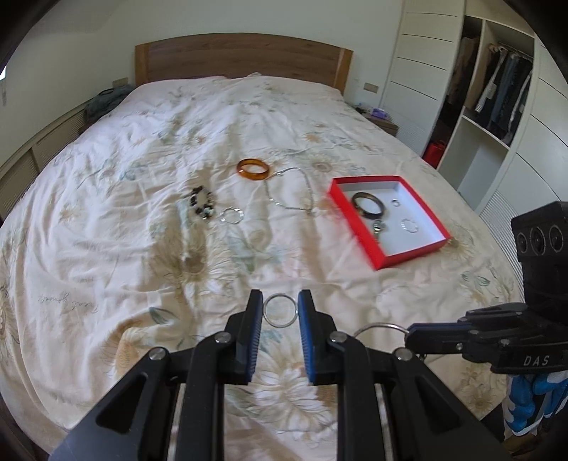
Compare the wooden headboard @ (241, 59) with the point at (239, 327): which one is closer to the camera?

point at (239, 327)

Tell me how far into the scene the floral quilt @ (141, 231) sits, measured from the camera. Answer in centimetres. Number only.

29.1

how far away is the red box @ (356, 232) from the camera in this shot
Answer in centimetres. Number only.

36.8

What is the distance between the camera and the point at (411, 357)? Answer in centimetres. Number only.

6.1

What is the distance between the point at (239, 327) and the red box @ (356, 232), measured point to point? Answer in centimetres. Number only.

32.3

